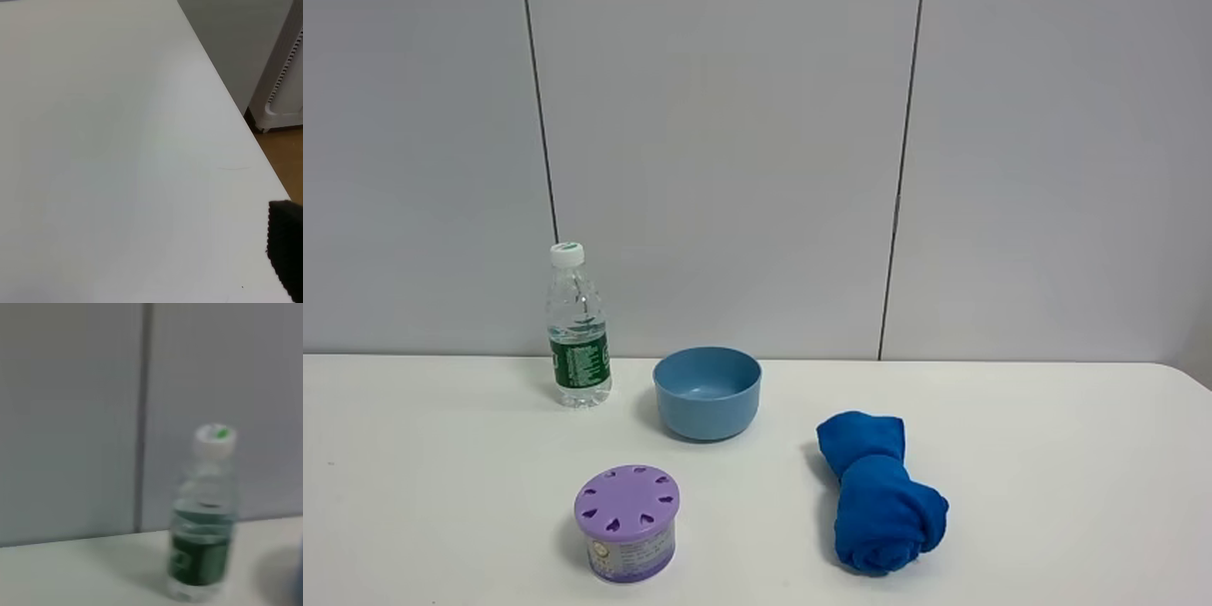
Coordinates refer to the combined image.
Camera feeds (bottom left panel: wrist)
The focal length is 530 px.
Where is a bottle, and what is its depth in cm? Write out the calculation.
Position in the image: (202, 517)
Endpoints: (191, 600), (217, 423)
Span in the image = sqrt((217 - 191)^2 + (600 - 423)^2) = 179 px
Real span: about 16.5 cm
Depth = focal length * real span / span in the image = 530 * 16.5 / 179 = 48.9 cm
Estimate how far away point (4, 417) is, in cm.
53.2
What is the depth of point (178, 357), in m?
0.52
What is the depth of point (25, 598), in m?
0.52
